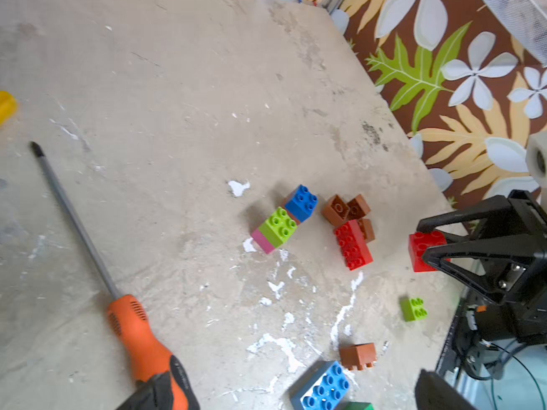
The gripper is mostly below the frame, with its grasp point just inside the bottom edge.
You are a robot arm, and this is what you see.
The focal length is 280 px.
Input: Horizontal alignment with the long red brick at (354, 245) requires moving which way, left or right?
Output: right
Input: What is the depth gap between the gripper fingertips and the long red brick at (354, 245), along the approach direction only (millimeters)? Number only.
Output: 290
